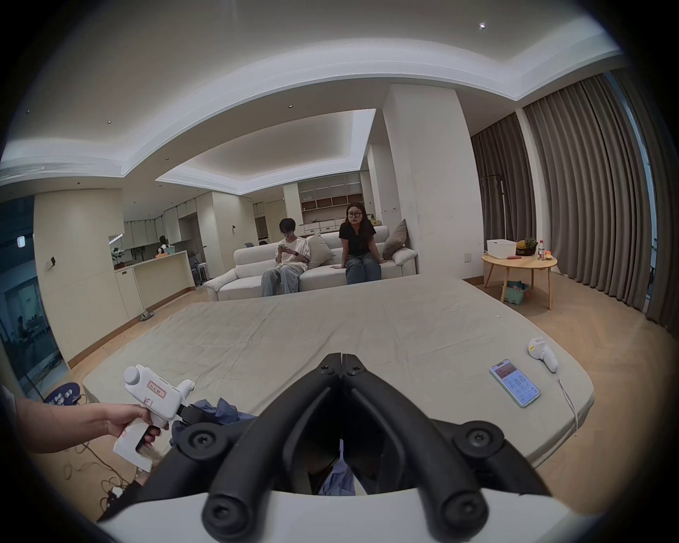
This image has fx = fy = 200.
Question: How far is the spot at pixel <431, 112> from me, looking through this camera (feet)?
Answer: ~5.1 ft

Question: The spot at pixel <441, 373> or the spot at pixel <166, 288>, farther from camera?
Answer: the spot at pixel <166, 288>

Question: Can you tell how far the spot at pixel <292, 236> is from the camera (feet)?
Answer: ~8.2 ft

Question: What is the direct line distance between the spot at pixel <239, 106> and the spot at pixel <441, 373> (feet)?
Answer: ~8.7 ft

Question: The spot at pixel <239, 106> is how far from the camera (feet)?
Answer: ~4.9 ft

